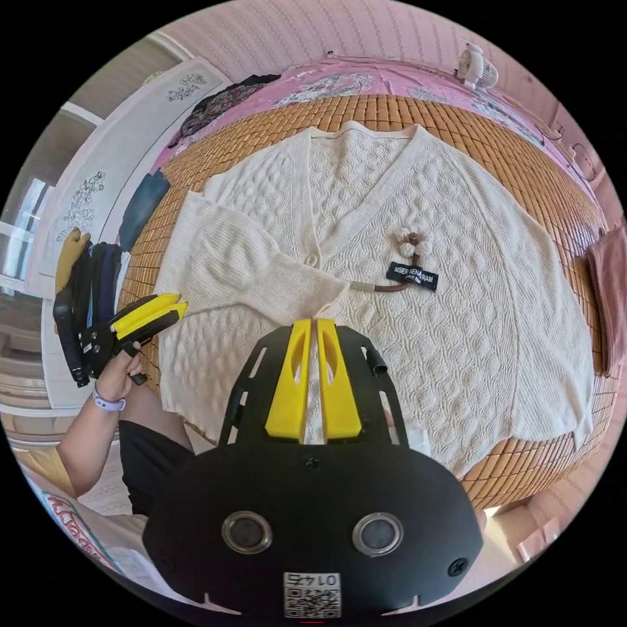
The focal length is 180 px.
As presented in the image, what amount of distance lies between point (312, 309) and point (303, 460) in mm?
162

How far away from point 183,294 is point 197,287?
1.62 inches

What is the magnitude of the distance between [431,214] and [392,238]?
62mm

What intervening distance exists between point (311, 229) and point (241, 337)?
16.4 centimetres

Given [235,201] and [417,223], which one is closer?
[417,223]

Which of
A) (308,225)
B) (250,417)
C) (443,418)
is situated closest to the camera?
(250,417)

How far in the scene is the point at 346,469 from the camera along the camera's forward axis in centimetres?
4.2

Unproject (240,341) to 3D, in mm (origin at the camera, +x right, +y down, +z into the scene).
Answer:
(-96, 26, 225)

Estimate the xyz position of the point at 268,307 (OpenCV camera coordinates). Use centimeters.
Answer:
(-5.6, -1.8, 21.5)

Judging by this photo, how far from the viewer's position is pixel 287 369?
0.081 meters

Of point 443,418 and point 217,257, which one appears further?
point 217,257

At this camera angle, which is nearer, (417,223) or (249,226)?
(417,223)

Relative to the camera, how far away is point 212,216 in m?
0.260

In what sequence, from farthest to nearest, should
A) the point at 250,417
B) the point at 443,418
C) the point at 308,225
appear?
the point at 308,225 > the point at 443,418 > the point at 250,417

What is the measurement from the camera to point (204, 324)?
0.247m

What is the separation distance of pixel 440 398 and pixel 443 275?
12.8 centimetres

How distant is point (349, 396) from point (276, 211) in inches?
9.94

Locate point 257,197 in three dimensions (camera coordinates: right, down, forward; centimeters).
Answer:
(-8.9, -19.4, 23.9)

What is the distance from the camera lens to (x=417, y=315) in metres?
0.169

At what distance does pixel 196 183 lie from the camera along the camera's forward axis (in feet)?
1.006

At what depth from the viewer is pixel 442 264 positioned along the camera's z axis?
162mm

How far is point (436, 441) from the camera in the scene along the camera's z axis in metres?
0.148

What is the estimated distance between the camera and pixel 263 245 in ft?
0.744
